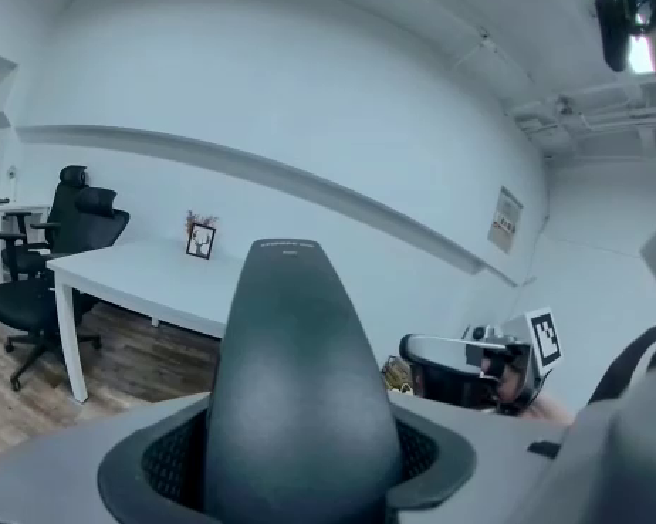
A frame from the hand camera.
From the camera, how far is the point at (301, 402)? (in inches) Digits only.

2.6

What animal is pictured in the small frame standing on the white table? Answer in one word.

Deer

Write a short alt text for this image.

Fisheye view of an office with white tables, black chairs and a handheld device at the right.

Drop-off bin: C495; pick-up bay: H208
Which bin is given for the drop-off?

The drop-off bin is C495.

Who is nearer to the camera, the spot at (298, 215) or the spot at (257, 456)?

spot at (257, 456)

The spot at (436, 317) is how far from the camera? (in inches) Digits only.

77.0

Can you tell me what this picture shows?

A wide-angle view of a white-walled room with a dark gripper-like part in the foreground, a white table, black office chairs and a device with a black-and-white square marker on it.

